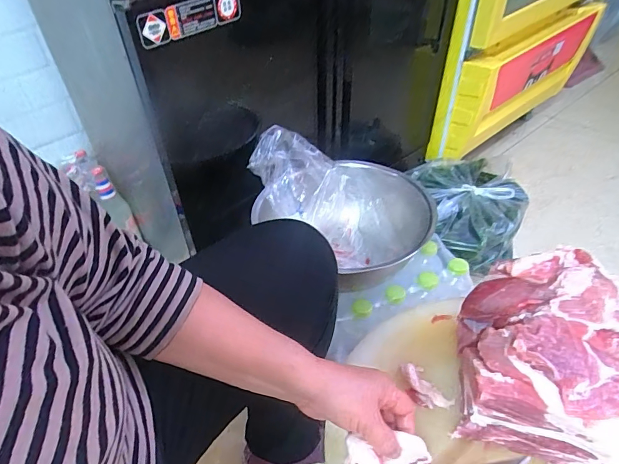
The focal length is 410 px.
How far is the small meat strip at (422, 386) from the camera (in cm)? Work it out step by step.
Opposite edges: (403, 365), (447, 409)
Actual span ≈ 7.2 cm
Span in the image = √((447 - 403)² + (409 - 365)²) = 62 px
Depth = focal length · actual span / span in the image = 410 · 7.2 / 62 = 47.6 cm
